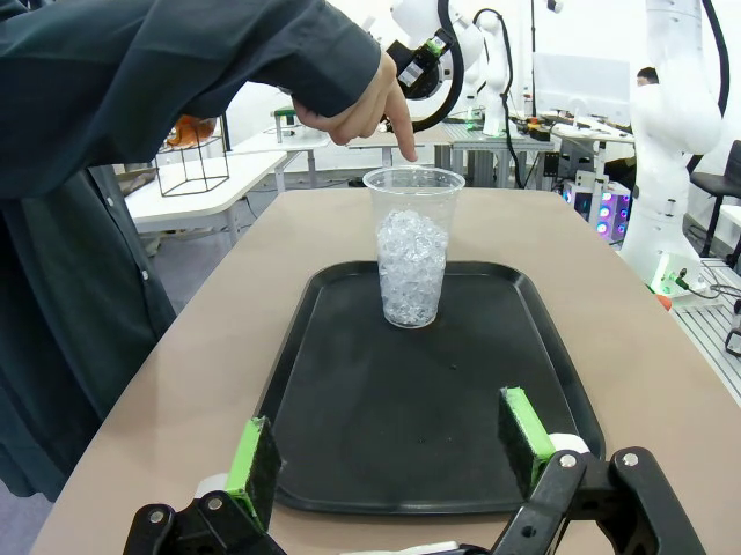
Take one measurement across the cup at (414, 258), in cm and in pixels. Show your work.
True span ≈ 16.0 cm
Endpoints: (414, 167), (414, 327)
Span in the image = 327 − 167 = 160 px
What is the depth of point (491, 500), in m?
0.251
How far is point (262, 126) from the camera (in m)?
3.341
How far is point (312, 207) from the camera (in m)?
0.758
